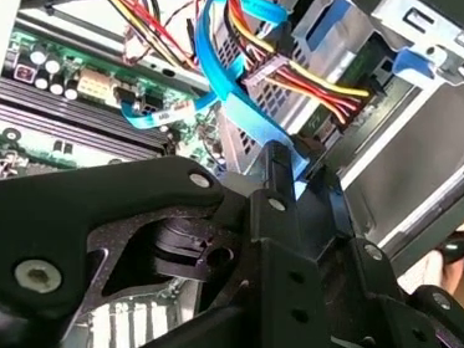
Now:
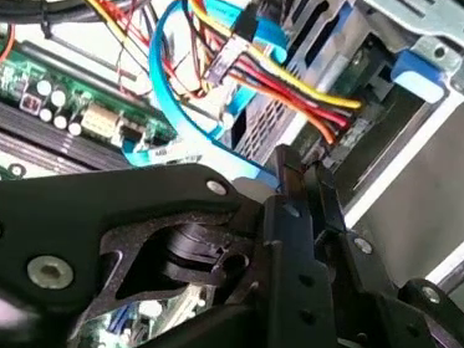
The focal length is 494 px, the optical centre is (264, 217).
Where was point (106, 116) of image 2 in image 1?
[100, 80]
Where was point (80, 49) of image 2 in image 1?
[67, 15]
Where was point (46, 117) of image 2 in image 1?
[42, 85]
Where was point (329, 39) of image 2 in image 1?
[329, 24]
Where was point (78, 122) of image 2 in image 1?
[74, 87]
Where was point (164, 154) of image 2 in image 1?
[167, 118]
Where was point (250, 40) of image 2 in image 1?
[290, 56]
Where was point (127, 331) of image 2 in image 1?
hidden
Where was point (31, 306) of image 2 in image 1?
on the gripper
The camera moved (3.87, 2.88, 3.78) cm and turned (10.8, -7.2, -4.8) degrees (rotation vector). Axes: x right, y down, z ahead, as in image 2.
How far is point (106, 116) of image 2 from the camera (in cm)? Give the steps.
Match in image 1: (100, 80)
Lens distortion: small
Without the rotation = (100, 80) rotated by (-10.8, 7.2, 4.8) degrees = (178, 169)
Disparity in x = 178 - 106 = 72 px
Pixels from centre = 178 - 264 = -86 px
Depth = (focal length · move right - pixels from centre · move ahead) / disparity = (494 · 3.87 - (-86) · 3.78) / 72 = (1911.78 - (-325.08)) / 72 = 2236.86 / 72 = 31.1 cm
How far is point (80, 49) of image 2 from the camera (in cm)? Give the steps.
Match in image 1: (67, 15)
Lens distortion: small
Without the rotation = (67, 15) rotated by (-10.8, 7.2, 4.8) degrees = (157, 111)
Disparity in x = 157 - 80 = 77 px
Pixels from centre = 157 - 264 = -107 px
Depth = (focal length · move right - pixels from centre · move ahead) / disparity = (494 · 3.87 - (-107) · 3.78) / 77 = (1911.78 - (-404.46)) / 77 = 2316.24 / 77 = 30.1 cm
